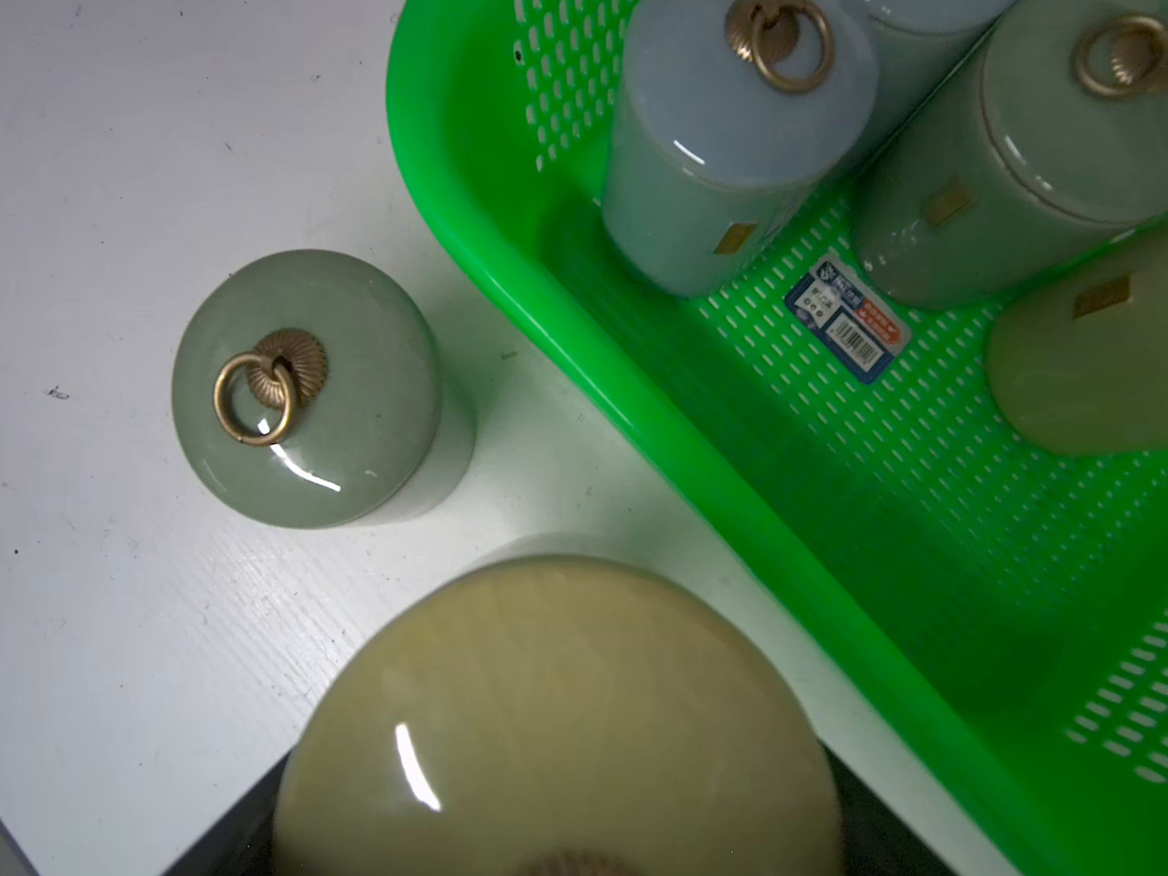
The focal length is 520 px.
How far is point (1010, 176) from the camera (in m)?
0.170
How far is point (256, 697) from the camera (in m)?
0.227
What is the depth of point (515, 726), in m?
0.067
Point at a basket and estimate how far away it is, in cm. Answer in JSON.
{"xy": [1052, 607], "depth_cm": 23.8}
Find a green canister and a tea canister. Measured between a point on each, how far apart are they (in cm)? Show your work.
Green canister: pixel (1073, 130), depth ≈ 15.9 cm
Tea canister: pixel (321, 416), depth ≈ 14.6 cm
Offset in the image plane ≈ 23.8 cm
Depth offset = 15.9 - 14.6 = 1.3 cm
Distance = √(offset in the image plane² + depth offset²) = √(23.8² + 1.3²) = 23.8 cm
